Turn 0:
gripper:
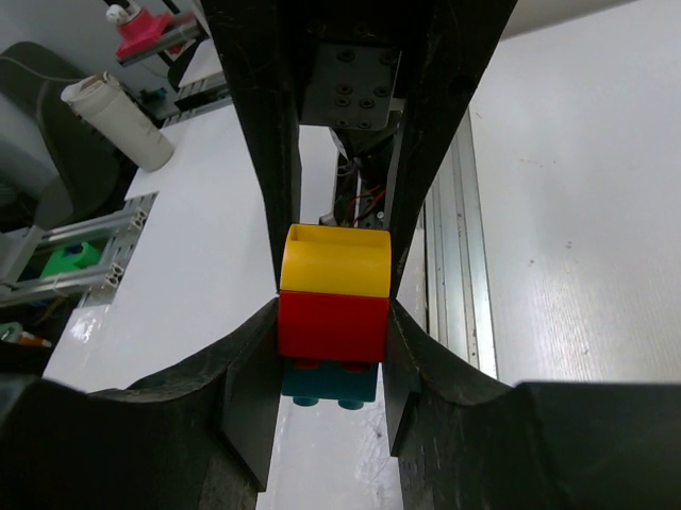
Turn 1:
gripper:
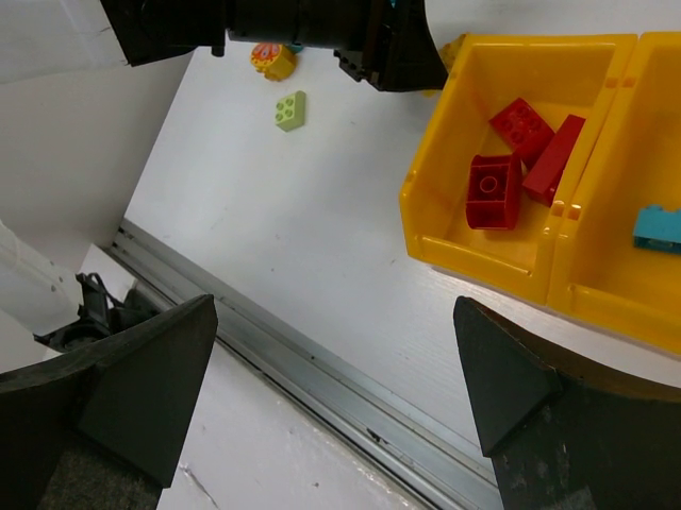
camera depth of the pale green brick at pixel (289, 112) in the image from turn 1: 52.0 cm
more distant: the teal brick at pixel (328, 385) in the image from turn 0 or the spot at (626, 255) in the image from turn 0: the spot at (626, 255) in the image from turn 0
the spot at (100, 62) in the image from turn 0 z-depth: 232.7 cm
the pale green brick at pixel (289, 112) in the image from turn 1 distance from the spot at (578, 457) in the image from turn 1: 51.0 cm
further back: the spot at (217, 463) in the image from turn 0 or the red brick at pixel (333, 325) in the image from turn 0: the red brick at pixel (333, 325) in the image from turn 0
